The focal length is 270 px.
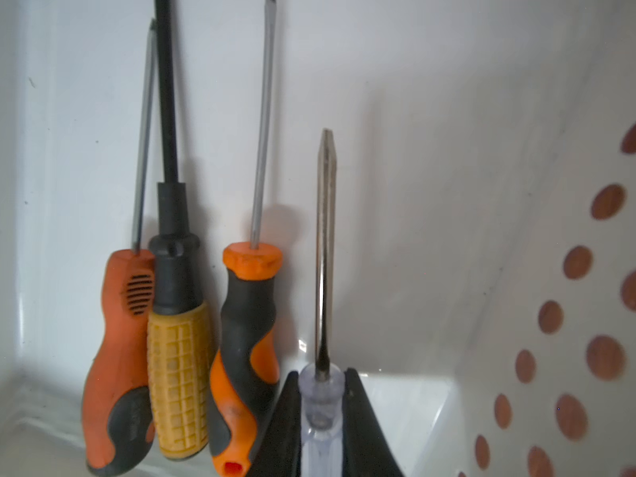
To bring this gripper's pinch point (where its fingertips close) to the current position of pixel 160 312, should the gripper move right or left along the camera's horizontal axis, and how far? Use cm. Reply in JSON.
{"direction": "left", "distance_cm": 5.8}

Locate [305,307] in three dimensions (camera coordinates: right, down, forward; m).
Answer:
(-0.005, 0.025, 0.105)

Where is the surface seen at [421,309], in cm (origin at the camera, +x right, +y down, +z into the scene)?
(3.8, 2.4, 9.7)

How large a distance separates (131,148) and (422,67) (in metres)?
0.105

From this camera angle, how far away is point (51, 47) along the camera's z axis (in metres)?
0.096

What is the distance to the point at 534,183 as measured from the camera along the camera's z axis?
0.082 m

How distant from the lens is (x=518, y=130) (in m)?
0.080

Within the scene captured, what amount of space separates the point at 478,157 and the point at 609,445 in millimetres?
70

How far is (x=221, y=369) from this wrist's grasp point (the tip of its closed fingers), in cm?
3.5

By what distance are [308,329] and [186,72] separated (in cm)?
9.7

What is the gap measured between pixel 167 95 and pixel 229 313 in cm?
7.3

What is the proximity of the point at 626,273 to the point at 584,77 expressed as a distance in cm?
5.4

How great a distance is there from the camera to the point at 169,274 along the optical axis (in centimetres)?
9.7

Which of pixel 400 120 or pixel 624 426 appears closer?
pixel 624 426

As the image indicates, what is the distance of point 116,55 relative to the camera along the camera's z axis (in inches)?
3.67

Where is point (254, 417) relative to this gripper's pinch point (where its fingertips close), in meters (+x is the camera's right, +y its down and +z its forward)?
(-0.023, 0.010, 0.000)

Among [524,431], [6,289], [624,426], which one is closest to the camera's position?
[624,426]

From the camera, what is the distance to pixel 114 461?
0.106 m

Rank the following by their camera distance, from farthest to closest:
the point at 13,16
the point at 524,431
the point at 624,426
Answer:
the point at 13,16, the point at 524,431, the point at 624,426

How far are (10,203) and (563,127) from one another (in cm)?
19.9

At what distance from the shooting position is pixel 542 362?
7.0 centimetres

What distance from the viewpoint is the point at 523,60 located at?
0.076 m

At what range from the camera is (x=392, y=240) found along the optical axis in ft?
0.307

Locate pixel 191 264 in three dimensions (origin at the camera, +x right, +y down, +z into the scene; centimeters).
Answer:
(-4.5, 0.9, 9.8)

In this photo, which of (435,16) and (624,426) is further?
(435,16)

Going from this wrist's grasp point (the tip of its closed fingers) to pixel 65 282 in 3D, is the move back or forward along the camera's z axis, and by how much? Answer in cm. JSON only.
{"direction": "forward", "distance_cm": 2.3}
